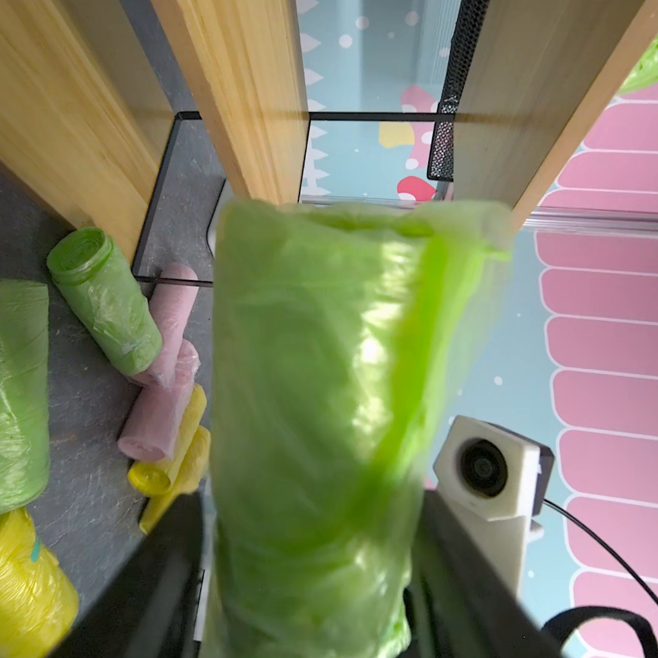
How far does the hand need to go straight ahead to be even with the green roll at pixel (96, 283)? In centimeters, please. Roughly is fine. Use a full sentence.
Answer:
The gripper's remaining advance to be level with the green roll at pixel (96, 283) is 23 cm.
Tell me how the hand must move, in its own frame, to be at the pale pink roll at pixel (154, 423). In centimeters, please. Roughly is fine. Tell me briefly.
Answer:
Shift 16 cm left, 23 cm down and 27 cm forward.
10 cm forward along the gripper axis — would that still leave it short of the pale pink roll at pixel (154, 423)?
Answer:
yes
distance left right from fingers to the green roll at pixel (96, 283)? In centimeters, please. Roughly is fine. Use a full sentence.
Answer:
Laterally, the green roll at pixel (96, 283) lies away from the gripper tips by 16 cm left.
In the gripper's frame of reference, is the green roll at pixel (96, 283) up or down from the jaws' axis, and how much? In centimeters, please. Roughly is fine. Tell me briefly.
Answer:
It's 6 cm down.
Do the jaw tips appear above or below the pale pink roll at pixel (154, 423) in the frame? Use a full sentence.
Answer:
The jaw tips appear below the pale pink roll at pixel (154, 423) in the frame.
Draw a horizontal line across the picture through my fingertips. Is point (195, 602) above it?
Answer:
No.
